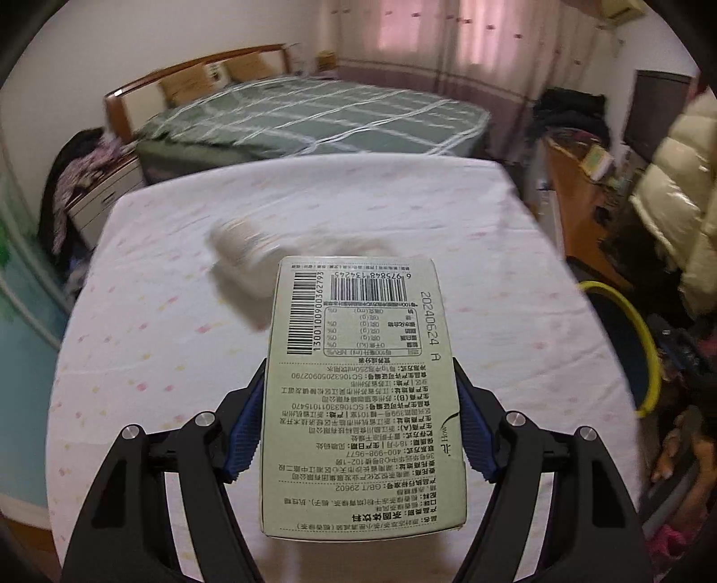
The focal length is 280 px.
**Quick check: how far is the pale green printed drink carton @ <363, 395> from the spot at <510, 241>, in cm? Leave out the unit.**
28.3

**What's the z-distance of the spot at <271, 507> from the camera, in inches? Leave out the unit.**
2.6

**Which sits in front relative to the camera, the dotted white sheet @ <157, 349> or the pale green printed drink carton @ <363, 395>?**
pale green printed drink carton

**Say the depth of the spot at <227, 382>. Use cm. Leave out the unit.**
17.7

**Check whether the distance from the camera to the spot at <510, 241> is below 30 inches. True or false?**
true

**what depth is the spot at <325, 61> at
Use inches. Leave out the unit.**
96.7

